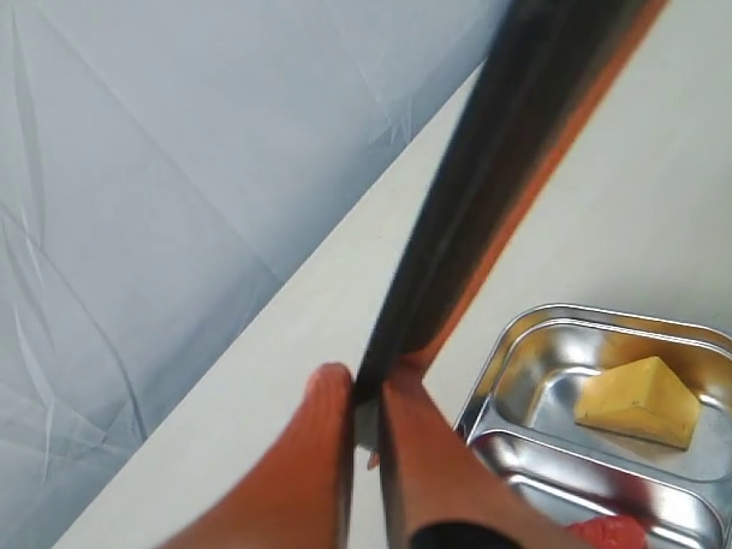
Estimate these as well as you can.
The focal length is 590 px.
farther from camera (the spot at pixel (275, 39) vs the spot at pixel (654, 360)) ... spot at pixel (275, 39)
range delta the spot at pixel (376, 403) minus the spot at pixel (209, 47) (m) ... -0.451
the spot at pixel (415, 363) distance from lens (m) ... 0.108
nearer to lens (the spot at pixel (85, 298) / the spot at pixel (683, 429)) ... spot at pixel (683, 429)
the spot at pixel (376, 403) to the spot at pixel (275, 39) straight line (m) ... 0.567
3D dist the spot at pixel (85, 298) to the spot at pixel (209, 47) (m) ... 0.260
